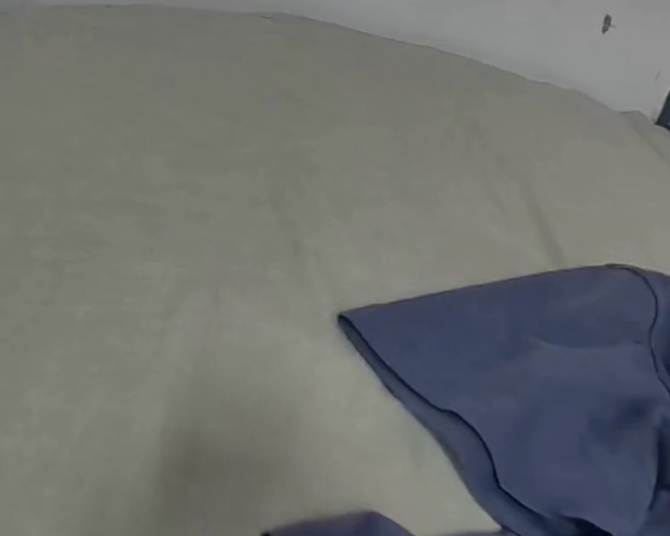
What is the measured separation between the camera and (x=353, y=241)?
298 mm

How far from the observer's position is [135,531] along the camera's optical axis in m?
0.144

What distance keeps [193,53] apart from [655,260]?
0.548 meters

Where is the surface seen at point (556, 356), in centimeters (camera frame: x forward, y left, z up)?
(24.3, -11.8, -4.3)

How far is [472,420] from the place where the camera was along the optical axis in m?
0.203

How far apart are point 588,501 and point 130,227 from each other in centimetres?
27.6

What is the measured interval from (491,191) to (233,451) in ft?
1.010

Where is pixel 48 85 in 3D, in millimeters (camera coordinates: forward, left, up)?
(436, 285, 202)

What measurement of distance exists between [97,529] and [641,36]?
49.99 inches

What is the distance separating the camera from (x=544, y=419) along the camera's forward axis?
8.34 inches

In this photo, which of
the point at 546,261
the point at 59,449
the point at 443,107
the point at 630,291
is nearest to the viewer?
the point at 59,449

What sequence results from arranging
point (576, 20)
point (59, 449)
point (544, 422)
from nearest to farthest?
point (59, 449) < point (544, 422) < point (576, 20)

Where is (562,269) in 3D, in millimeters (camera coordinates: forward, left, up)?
(329, -161, 4)

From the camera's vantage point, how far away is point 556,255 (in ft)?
1.118

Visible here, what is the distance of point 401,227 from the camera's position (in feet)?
1.048

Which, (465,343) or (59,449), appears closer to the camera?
(59,449)

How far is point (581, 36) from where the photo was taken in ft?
3.091

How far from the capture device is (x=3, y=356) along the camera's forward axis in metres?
0.188

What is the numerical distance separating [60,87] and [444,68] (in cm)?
55.4

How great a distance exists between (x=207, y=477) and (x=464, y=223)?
250 millimetres

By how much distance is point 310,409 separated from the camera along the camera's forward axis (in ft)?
0.654

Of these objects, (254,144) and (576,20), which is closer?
(254,144)

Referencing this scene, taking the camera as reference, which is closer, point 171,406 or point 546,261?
point 171,406
